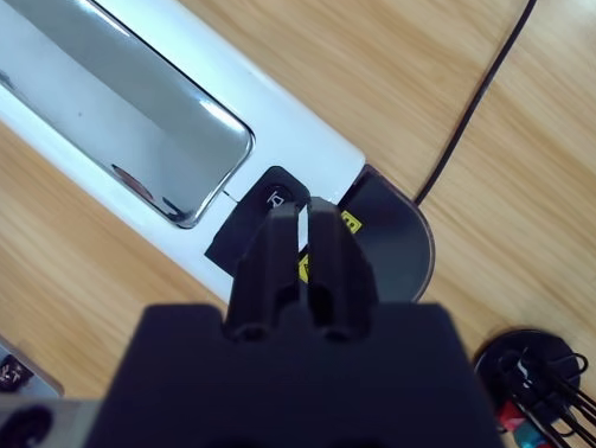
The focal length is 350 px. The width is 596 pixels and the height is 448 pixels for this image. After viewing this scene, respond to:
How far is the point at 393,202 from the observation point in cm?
18.5

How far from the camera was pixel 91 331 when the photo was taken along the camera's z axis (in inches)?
14.81

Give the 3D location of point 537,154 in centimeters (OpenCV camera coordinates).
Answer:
(22.9, -6.7, 33.8)

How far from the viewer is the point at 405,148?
0.343 meters

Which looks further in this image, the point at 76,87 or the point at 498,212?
the point at 498,212

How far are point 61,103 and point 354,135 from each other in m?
0.258

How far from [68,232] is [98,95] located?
288mm

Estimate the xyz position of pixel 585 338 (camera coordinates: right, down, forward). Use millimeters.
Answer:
(292, 116, 356)

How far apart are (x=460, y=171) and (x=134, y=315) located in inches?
14.35

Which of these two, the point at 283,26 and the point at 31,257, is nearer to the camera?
the point at 283,26

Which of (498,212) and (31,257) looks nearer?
(498,212)

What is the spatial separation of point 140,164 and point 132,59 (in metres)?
0.041

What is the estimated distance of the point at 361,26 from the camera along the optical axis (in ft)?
1.093

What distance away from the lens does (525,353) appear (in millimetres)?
350

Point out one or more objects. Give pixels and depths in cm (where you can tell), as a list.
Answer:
- black cable [486,87]
- machine [84,112]: 13.7 cm
- black button panel [274,197]

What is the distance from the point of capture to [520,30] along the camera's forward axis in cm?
32.5

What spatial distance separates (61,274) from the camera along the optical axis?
1.217 feet

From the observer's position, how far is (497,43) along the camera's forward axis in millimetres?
329
